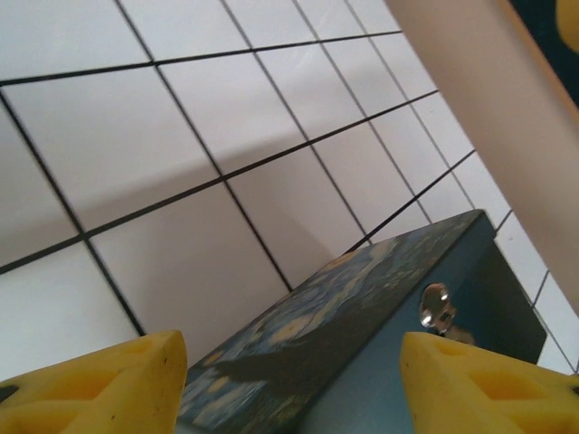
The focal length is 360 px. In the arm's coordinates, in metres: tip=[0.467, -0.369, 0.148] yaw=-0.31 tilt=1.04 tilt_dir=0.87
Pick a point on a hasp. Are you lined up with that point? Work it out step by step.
Hasp: pixel (436, 306)
Going straight down, the gripper lands at: (157, 373)
Gap right in the picture ≈ 0.069 m
Gap up in the picture ≈ 0.020 m
Picture right, in the arm's axes = (cos(yaw), sin(yaw)) = (cos(-0.31), sin(-0.31)) = (0.952, -0.305)
Picture up, in the arm's axes = (-sin(yaw), cos(yaw)) = (0.305, 0.952)
Move = gap right * picture right + gap up * picture up = 0.069 * (0.952, -0.305) + 0.020 * (0.305, 0.952) = (0.072, -0.002) m
Goal = tip + move = (0.467, -0.369) + (0.072, -0.002) = (0.539, -0.371) m
Distance to move = sqrt(0.072^2 + (-0.002)^2) = 0.072 m
Lined up (within 0.02 m)? 0.072 >= 0.02, so no
